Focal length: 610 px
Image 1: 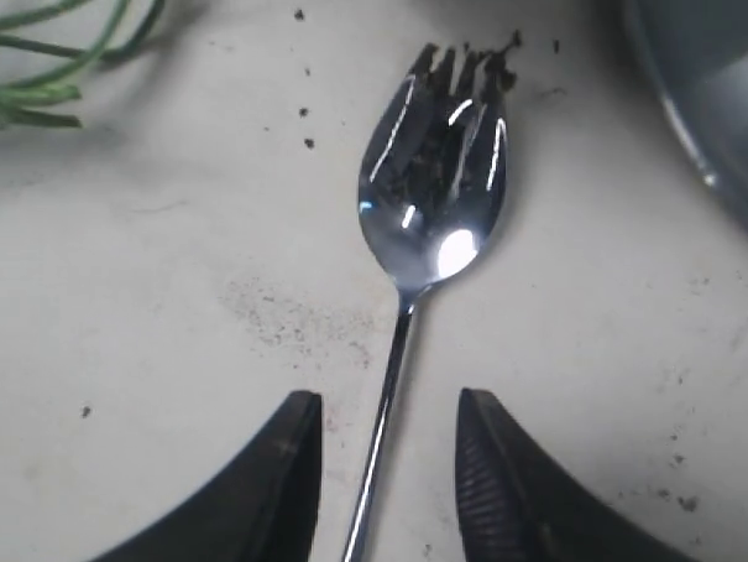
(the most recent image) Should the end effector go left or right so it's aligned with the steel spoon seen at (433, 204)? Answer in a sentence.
With the gripper as reference, the steel spoon seen at (433, 204) sits to the right.
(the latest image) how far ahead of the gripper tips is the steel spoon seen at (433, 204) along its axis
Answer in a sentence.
Only counting the approach direction, the steel spoon seen at (433, 204) is forward of the fingertip plane by 5.1 centimeters.
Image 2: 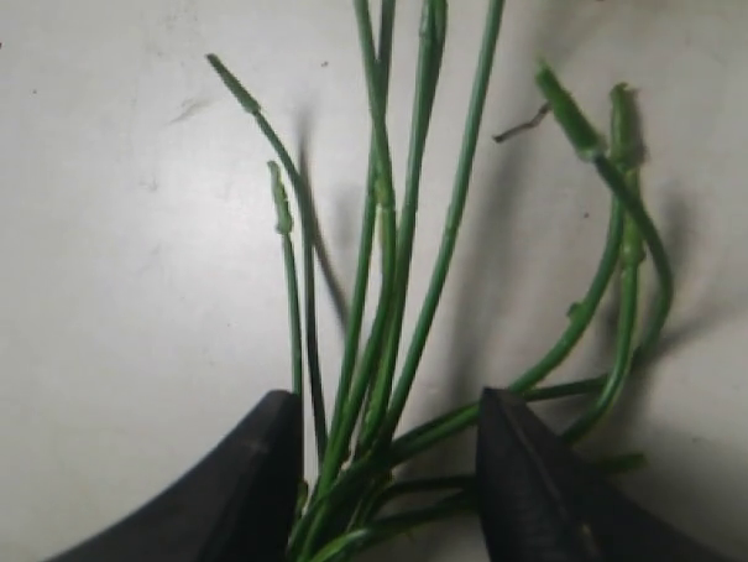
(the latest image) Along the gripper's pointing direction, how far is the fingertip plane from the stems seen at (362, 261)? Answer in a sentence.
Along the tool axis, the stems seen at (362, 261) sits beyond the tool tip by 4.4 centimeters.
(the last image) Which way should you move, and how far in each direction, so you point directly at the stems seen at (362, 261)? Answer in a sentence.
The gripper is lined up with the stems seen at (362, 261) once it moves 0.7 centimeters left and 2.0 centimeters up.
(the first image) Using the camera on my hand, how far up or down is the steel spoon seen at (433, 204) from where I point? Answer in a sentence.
Looking through the wrist camera, the vertical separation between the gripper's forward line and the steel spoon seen at (433, 204) is 3.3 centimeters up.
